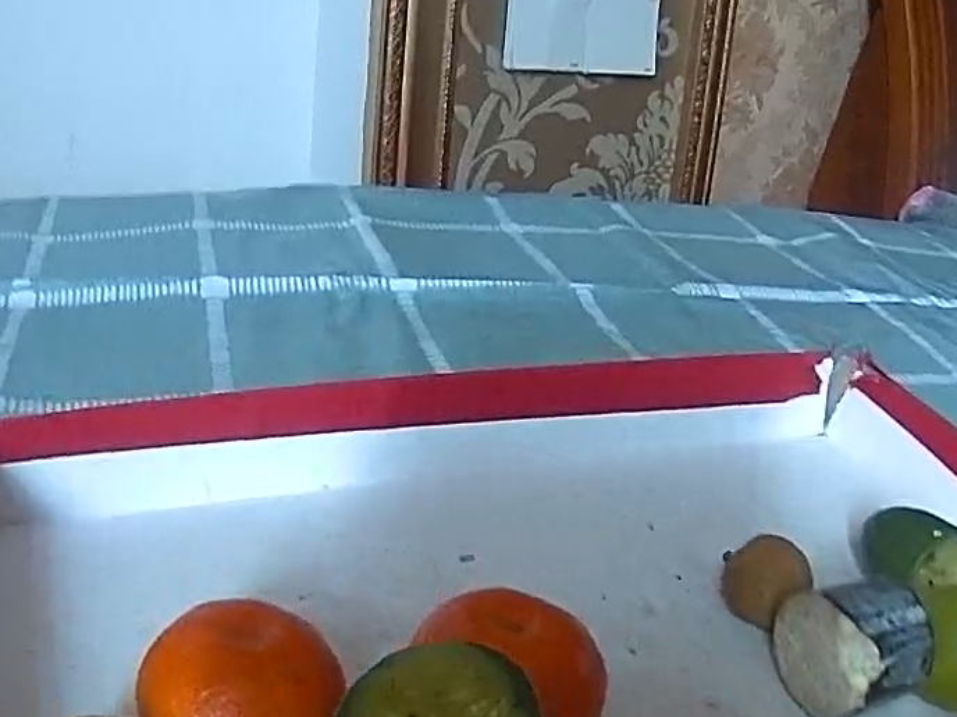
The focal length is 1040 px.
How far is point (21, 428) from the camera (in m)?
0.281
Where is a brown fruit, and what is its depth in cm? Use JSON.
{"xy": [764, 569], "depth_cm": 27.5}
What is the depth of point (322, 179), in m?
0.887
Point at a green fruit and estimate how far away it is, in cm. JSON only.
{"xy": [903, 544], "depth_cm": 28.4}
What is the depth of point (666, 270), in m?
0.546
